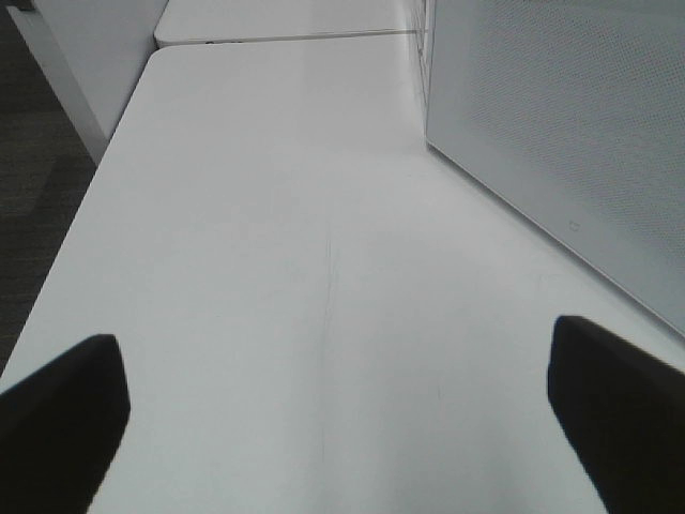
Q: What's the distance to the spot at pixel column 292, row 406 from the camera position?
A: about 0.381 meters
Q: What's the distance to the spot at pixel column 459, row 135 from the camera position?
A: about 0.496 meters
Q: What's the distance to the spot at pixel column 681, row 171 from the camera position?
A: about 0.323 meters
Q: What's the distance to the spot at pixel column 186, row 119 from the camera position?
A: about 0.621 meters
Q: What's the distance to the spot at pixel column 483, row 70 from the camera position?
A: about 0.425 meters
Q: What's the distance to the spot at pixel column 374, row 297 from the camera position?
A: about 0.437 meters
